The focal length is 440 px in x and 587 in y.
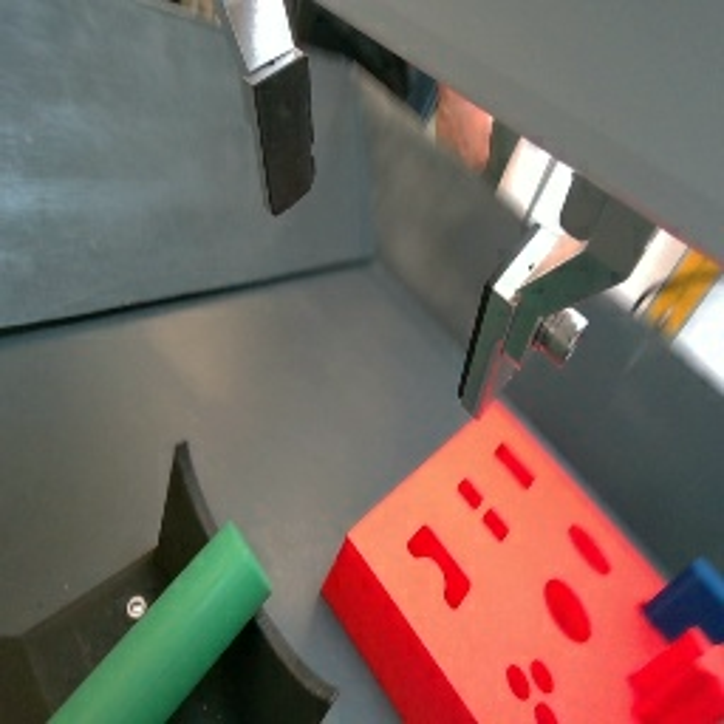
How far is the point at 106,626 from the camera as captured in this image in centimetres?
22.6

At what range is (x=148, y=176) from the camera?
392 millimetres

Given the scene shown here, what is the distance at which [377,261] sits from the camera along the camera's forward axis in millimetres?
635

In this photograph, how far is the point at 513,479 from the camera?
372 millimetres

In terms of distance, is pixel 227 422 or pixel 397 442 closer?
pixel 227 422

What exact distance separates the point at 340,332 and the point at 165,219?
0.642 feet

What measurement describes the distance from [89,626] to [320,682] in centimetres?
12.5

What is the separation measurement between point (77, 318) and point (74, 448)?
10.1 centimetres

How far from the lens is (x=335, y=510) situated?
1.119 ft

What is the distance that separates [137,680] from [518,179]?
633 millimetres

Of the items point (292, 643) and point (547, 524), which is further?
point (547, 524)

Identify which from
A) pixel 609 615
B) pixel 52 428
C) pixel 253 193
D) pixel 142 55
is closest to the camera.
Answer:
pixel 52 428

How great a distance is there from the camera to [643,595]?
13.75 inches

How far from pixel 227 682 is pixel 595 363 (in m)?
0.45

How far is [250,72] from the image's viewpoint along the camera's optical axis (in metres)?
0.14

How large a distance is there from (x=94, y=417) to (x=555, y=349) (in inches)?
11.70

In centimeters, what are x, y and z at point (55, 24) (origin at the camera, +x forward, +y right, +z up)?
(34.7, -23.7, 20.1)

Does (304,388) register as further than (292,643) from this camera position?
Yes

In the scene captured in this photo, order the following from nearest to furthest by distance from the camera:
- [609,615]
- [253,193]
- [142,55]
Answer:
1. [609,615]
2. [142,55]
3. [253,193]

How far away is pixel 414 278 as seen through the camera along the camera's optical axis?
2.013 feet

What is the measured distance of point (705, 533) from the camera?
44.8 cm

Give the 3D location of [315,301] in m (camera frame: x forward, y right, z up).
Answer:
(0.509, -0.044, 0.053)

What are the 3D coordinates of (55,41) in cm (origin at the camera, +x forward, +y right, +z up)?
(34.6, -23.6, 19.1)
